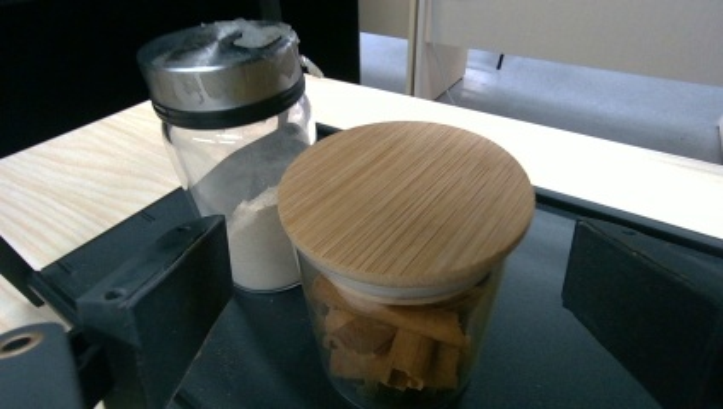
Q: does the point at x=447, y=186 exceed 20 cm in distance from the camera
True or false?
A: False
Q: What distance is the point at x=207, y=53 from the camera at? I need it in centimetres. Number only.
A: 11.7
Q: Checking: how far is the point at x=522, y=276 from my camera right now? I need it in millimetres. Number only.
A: 185
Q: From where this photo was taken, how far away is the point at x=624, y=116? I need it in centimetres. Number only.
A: 162.3
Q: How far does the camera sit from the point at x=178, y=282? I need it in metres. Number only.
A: 0.069
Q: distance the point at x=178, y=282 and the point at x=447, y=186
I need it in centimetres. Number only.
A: 7.1
